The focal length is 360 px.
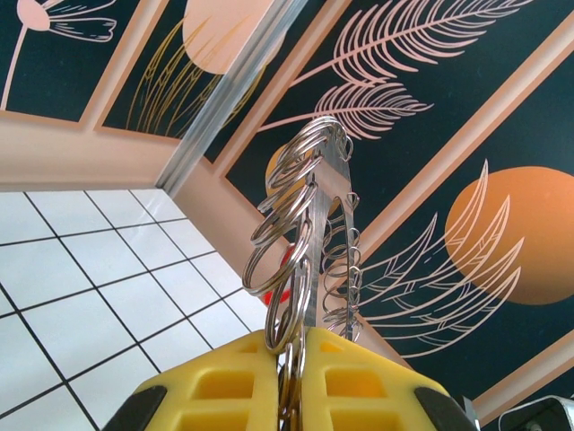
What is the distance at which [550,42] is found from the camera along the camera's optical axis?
21.50 inches

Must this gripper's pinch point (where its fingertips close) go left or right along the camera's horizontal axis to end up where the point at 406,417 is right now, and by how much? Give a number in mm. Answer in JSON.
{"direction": "right", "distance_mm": 18}

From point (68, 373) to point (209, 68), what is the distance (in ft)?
1.863

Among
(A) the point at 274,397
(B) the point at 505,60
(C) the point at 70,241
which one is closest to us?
(A) the point at 274,397

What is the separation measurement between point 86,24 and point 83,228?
0.294 meters

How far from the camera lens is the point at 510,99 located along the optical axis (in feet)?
1.881

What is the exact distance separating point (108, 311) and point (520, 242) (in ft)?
2.118

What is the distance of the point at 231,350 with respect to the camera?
78 millimetres

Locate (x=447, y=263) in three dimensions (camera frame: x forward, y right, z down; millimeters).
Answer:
(635, 291, 83)

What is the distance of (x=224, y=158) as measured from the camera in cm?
80.6

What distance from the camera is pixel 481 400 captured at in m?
0.629

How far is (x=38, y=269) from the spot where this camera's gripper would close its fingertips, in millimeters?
483

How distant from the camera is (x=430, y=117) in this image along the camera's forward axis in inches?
24.64

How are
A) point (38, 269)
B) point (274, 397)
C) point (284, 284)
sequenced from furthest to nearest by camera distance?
point (38, 269), point (284, 284), point (274, 397)

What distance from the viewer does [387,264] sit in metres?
0.679

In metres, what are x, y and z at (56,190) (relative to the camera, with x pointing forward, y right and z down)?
(0.584, -0.380, -0.044)

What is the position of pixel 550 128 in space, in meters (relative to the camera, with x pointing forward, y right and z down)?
(0.555, 0.419, -0.140)

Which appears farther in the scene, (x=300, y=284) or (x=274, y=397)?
(x=300, y=284)

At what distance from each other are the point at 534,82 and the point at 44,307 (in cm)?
77.1

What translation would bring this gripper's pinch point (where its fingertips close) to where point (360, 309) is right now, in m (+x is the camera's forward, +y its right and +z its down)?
(0.613, 0.148, 0.149)

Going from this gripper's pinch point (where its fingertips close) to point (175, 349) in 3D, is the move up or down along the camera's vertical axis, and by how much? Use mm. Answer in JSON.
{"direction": "down", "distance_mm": 152}

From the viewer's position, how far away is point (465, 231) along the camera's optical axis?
0.618 m

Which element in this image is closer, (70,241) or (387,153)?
(70,241)

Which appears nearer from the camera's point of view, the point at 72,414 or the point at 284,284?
the point at 284,284

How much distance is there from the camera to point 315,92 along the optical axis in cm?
70.8

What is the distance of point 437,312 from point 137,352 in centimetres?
50.8

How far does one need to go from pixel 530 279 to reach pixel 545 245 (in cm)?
6.1
